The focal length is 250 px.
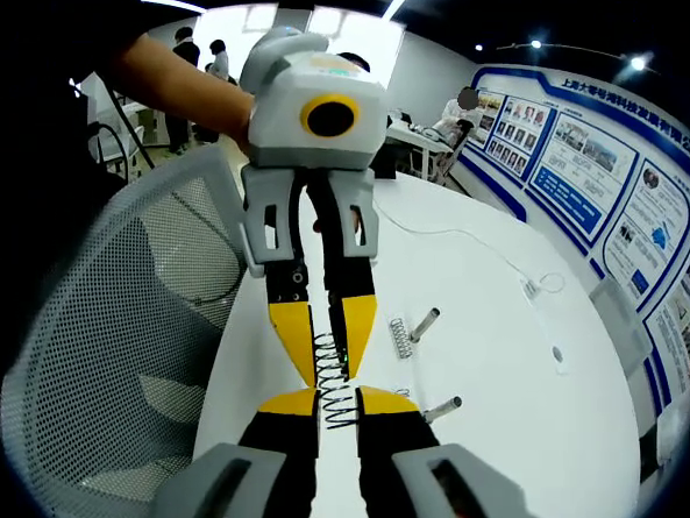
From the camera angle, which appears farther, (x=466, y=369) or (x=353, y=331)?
(x=466, y=369)

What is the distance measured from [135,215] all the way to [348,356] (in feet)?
0.790

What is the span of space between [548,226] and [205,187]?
283.6 cm

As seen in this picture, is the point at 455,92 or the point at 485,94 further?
the point at 455,92

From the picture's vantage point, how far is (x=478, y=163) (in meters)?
3.261

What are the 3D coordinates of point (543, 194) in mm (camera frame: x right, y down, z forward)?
(2178, -739, 1968)

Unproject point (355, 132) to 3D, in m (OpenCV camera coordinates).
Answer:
(0.006, -0.068, 0.118)

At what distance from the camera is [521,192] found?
2.334m

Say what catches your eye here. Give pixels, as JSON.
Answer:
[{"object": "mesh chair", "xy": [114, 369]}]

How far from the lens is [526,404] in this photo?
0.243 m

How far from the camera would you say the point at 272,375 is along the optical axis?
220mm

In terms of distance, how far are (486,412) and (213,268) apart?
1.393 ft

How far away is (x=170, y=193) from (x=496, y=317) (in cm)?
52.6

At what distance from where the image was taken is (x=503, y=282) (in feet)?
1.535

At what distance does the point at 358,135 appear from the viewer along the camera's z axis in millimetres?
121

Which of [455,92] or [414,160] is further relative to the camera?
[455,92]

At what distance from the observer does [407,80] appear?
3.454 meters

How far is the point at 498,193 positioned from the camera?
109.57 inches
